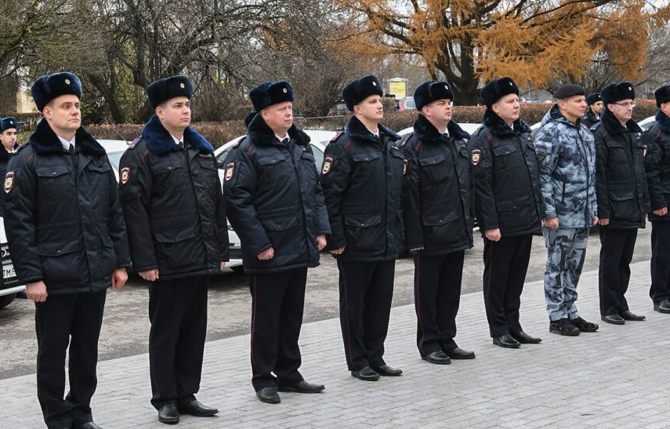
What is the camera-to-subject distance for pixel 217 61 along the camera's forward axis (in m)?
25.5

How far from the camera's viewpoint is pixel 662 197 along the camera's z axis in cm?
1019

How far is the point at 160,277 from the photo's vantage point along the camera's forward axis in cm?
642

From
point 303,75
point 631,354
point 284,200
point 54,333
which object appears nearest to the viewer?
point 54,333

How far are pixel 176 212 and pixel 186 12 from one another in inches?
753

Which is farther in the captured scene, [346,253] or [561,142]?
[561,142]

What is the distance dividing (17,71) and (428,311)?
51.1 feet

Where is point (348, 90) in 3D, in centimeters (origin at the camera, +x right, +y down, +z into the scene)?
(9, -89, 756)

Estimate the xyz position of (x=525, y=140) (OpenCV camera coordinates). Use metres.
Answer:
(1.56, -0.60, 8.71)

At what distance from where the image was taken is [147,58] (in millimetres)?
25992

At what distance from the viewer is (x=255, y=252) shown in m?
6.88

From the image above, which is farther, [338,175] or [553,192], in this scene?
[553,192]

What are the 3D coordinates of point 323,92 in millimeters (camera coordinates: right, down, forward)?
(-373, -3864, 33378)

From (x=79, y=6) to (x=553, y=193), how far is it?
13.3 m

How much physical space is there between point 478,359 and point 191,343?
255 centimetres

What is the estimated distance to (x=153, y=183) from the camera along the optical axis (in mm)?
6446

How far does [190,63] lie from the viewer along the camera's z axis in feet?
84.0

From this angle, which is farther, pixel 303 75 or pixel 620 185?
pixel 303 75

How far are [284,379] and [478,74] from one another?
30984 mm

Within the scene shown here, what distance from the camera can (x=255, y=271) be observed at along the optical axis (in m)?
7.02

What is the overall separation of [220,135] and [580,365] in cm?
1329

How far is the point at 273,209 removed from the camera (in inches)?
277

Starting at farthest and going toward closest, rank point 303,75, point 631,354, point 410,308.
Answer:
point 303,75 → point 410,308 → point 631,354
